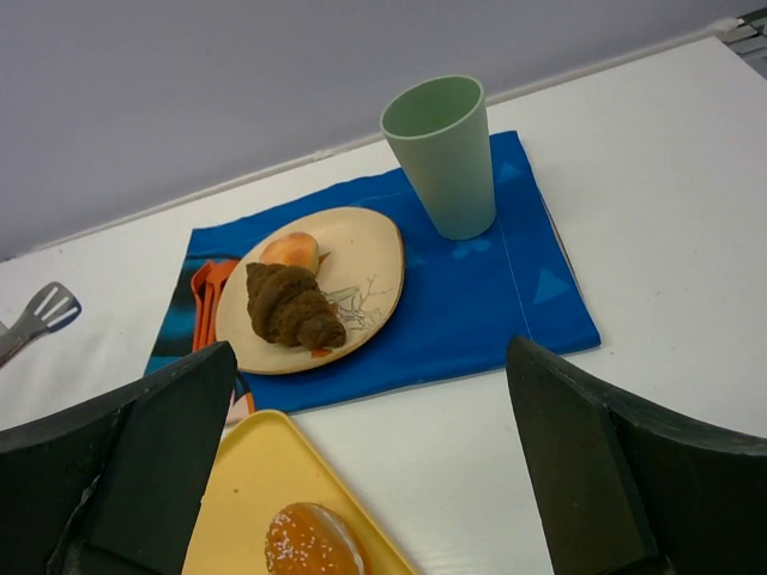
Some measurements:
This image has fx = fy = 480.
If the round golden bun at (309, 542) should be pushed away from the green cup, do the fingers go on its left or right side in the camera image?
right
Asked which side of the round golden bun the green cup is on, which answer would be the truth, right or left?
right
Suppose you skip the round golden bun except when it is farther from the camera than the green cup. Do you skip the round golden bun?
yes
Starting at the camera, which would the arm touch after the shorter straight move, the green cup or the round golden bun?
the round golden bun
